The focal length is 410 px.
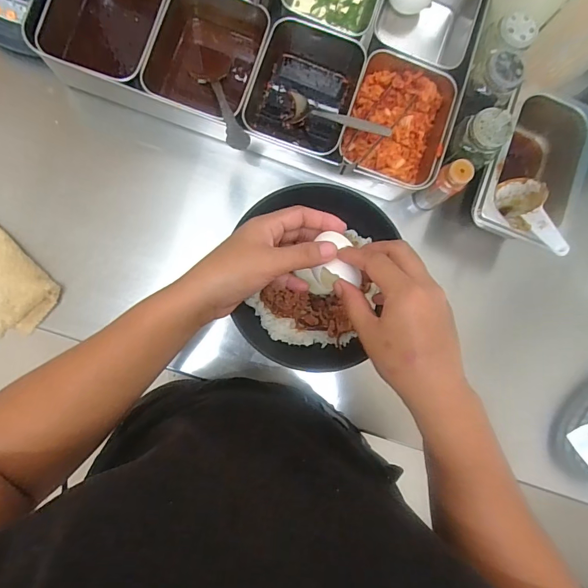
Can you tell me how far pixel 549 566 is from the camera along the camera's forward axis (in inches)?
10.70

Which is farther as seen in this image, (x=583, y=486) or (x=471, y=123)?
(x=583, y=486)

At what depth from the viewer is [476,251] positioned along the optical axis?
1.822 feet

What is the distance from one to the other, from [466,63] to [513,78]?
0.212ft

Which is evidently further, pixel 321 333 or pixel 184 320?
pixel 321 333

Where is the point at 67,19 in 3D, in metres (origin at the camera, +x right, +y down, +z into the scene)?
(-0.236, -0.284, 0.430)

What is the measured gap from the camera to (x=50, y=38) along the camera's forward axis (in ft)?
1.375

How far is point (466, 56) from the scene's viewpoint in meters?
0.460

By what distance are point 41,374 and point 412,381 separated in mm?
255

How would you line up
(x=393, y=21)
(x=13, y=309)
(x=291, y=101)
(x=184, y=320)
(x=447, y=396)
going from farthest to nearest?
(x=393, y=21) > (x=291, y=101) > (x=13, y=309) > (x=184, y=320) > (x=447, y=396)

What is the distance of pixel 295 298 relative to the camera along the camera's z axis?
402 millimetres

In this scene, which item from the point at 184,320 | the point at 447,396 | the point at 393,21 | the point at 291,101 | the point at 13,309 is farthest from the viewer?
the point at 393,21

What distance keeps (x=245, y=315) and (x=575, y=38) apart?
43.0cm

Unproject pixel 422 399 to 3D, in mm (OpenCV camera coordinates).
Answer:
(85, 70, 270)

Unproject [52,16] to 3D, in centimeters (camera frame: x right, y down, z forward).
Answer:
(-24.2, -27.7, 41.5)

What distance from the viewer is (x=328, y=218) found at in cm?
34.4

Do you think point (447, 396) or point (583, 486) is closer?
point (447, 396)

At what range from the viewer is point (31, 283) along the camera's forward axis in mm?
411

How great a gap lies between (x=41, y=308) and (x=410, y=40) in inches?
21.19

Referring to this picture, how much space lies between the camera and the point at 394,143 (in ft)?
1.523

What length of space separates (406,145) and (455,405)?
31.3cm

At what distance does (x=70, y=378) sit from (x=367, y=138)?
381mm

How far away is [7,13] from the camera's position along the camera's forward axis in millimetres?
421
